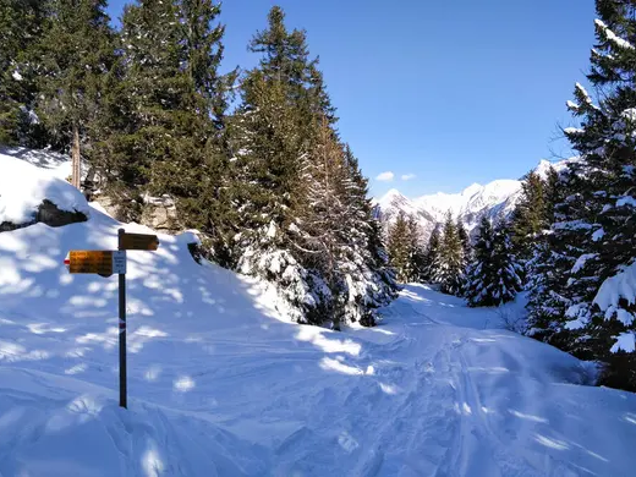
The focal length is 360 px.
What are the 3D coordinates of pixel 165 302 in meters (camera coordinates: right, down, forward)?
(-5.67, 2.39, 13.17)

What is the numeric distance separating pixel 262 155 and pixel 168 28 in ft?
31.9

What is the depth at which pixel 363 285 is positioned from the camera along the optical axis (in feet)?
64.0

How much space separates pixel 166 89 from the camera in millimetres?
19397

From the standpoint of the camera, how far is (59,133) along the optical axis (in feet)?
89.6

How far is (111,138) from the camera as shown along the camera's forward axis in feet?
66.6

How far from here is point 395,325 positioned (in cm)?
2180

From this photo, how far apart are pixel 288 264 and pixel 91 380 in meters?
10.6

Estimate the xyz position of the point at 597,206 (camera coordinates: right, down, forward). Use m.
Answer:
(7.67, -0.89, 9.85)

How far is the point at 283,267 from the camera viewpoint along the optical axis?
16.6m

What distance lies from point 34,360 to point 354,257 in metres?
15.1

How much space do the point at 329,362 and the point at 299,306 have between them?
6526 mm

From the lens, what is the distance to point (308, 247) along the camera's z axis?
59.6 ft

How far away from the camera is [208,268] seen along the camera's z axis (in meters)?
17.1

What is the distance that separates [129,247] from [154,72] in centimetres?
1887

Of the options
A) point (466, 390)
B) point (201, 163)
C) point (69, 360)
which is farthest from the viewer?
point (201, 163)

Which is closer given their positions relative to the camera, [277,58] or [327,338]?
[327,338]

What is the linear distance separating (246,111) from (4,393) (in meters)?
17.8

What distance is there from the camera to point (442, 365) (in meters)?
11.0

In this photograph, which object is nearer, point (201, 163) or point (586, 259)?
point (586, 259)

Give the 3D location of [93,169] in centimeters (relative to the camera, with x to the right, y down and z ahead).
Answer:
(-1500, -462, 2359)

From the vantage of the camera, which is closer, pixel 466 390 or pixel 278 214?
pixel 466 390

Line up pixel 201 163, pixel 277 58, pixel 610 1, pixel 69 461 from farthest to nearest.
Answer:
1. pixel 277 58
2. pixel 201 163
3. pixel 610 1
4. pixel 69 461
